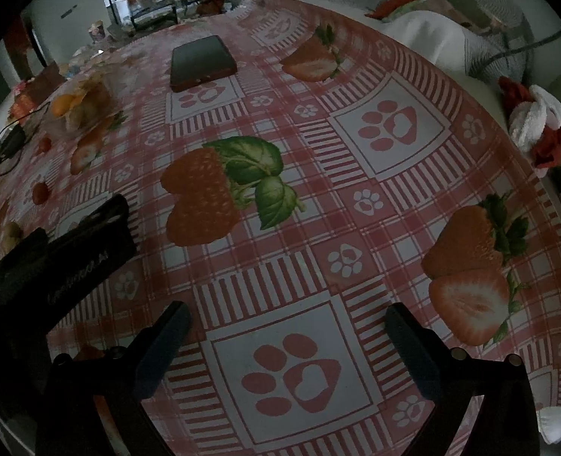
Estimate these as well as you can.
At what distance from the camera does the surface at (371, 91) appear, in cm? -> about 15.6 centimeters
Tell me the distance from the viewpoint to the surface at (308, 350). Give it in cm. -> about 10.1 centimeters
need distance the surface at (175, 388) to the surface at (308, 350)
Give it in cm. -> about 7.4 centimeters
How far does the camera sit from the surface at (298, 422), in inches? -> about 3.3 inches
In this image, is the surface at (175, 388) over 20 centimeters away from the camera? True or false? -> false
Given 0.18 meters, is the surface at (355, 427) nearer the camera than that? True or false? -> true
